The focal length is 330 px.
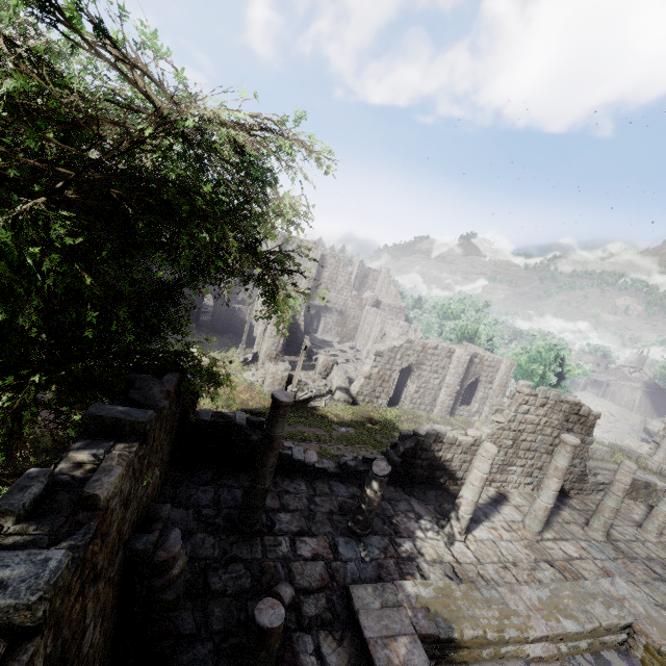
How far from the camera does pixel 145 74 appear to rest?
9.05 feet

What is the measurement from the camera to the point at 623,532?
14.4 metres

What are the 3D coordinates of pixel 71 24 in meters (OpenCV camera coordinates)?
(-1.81, -2.14, 2.31)

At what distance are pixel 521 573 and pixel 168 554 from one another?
34.8ft

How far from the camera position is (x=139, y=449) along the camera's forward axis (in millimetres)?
4562

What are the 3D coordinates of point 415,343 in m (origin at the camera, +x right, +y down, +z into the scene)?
(6.41, 0.85, 25.80)

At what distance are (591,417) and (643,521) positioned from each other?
16.3 ft

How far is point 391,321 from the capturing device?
38562mm

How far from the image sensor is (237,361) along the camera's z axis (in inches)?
1072

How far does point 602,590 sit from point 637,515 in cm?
917

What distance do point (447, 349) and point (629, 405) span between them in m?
59.7

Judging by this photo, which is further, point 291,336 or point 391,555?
point 291,336

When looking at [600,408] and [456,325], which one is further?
[600,408]

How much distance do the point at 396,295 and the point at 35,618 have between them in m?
48.5

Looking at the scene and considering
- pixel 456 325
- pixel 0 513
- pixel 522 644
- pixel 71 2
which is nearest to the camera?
pixel 71 2

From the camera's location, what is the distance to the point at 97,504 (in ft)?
10.7

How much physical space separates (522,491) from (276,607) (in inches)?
535

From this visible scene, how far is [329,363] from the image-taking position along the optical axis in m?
29.0

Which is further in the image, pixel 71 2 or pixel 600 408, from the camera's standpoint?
pixel 600 408

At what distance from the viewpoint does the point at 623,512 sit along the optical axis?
53.1 feet

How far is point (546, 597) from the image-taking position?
9.34 metres

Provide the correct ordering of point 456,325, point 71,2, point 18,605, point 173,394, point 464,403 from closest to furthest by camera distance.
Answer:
point 18,605 < point 71,2 < point 173,394 < point 464,403 < point 456,325

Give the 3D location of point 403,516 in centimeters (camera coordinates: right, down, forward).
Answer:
(241, 629, 1141)
